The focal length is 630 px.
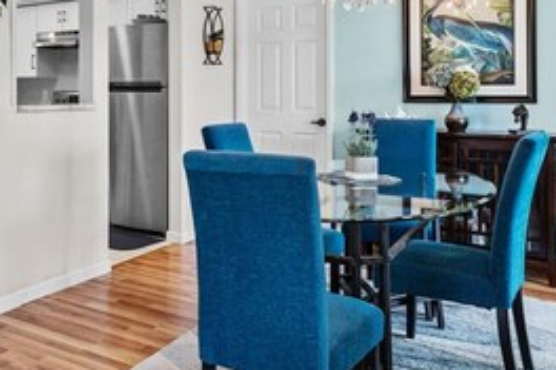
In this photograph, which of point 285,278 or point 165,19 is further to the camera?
point 165,19

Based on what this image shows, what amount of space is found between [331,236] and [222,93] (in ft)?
8.48

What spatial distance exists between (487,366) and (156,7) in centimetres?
373

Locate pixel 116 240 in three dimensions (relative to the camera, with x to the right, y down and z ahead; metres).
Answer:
(-1.29, 0.43, 4.95)

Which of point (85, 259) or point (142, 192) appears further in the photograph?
point (142, 192)

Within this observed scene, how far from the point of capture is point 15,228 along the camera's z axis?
10.9 ft

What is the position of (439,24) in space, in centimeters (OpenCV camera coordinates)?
(114, -118, 461)

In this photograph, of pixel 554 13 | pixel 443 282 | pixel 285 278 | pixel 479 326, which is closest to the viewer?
pixel 285 278

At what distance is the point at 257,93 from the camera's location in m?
5.40

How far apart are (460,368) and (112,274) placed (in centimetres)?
214

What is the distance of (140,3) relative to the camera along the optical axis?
5.39 meters

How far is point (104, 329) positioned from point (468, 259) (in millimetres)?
1730

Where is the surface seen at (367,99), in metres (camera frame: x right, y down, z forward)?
(0.66, -0.67, 4.92)

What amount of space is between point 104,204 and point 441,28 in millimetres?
2680

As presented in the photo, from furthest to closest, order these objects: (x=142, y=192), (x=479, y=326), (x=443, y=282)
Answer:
(x=142, y=192)
(x=479, y=326)
(x=443, y=282)

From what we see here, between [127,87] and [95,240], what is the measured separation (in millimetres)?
1560

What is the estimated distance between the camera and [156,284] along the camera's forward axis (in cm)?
392

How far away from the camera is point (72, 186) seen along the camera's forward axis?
371 centimetres

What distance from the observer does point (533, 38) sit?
4.40 meters

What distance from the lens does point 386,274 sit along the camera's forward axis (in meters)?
2.36

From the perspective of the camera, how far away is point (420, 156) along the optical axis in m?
3.71

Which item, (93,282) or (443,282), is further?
(93,282)

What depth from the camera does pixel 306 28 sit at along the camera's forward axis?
5120 millimetres
